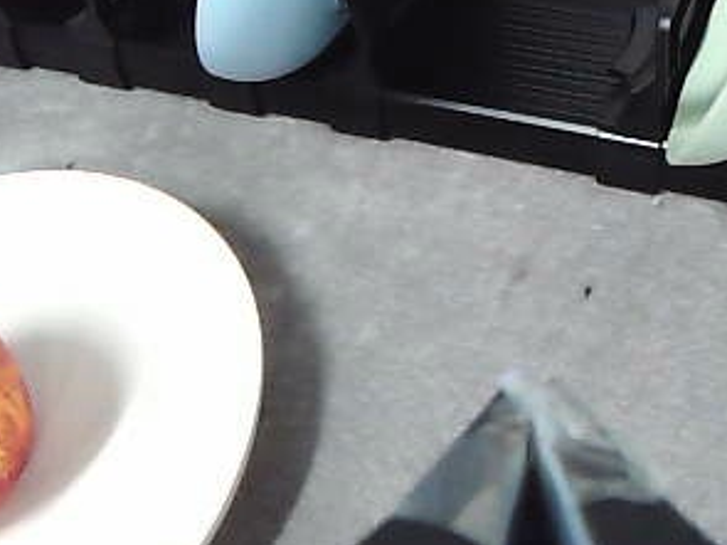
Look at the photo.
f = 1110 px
Input: Could you estimate how far pixel [378, 425] is from the camera? (Unit: m) Tell me briefly.
Output: 0.362 m or so.
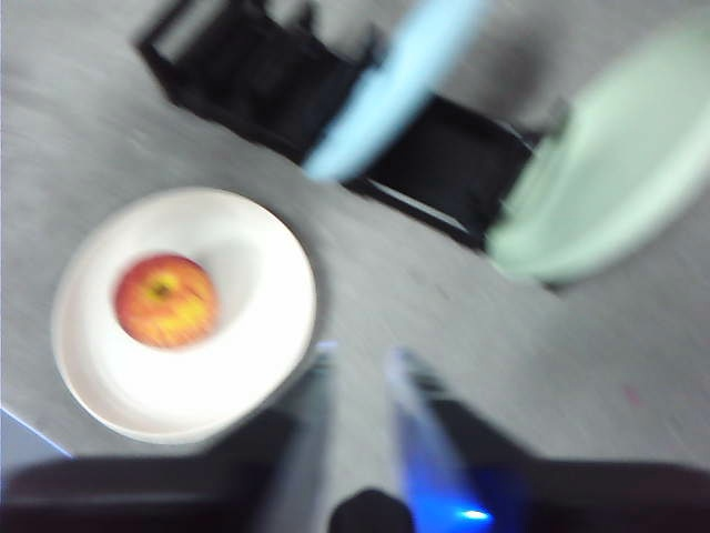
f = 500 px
Input: Could you estimate how far pixel [121, 371] is from the camera? (Unit: m) Tell me briefly.
Output: 0.392 m or so.
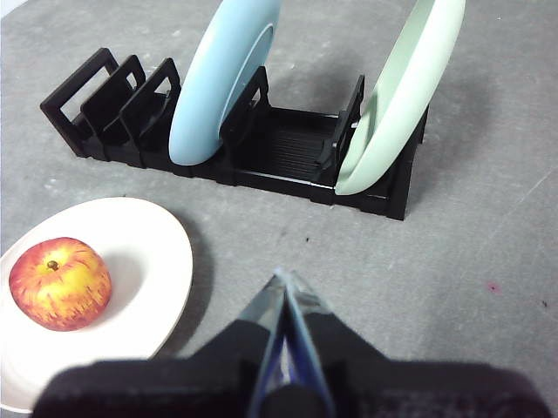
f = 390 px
Input: Could you estimate how far pixel [364, 333] is from the camera? (Unit: m) Tell me briefly.
Output: 0.311 m or so.
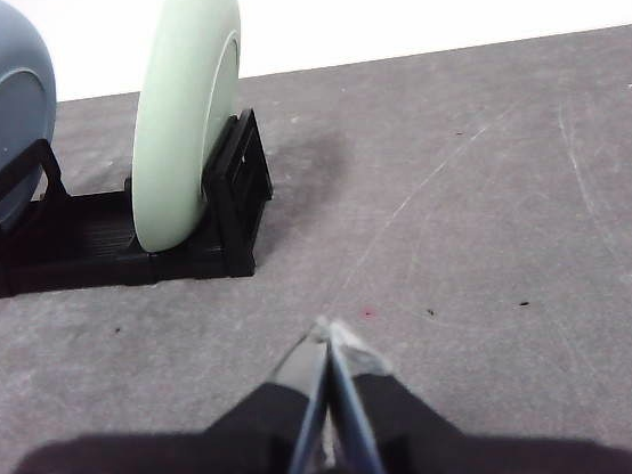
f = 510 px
Input: Could you estimate how far pixel [5, 302] is from the camera? (Unit: m) Tell me briefly.
Output: 0.380 m or so.
